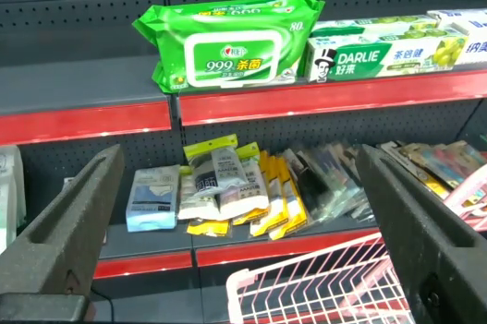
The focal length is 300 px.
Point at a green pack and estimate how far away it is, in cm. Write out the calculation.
Location: (355, 56)
Endpoints: (384, 35), (387, 76)
Apparent span = √((387 - 384)² + (76 - 35)²) = 41 px
Actual span ≈ 5.8 cm
Depth = focal length · actual span / apparent span = 300 · 5.8 / 41 = 42.4 cm
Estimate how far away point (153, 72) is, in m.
0.463
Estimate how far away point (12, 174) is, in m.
0.744
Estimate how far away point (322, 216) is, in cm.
77.5
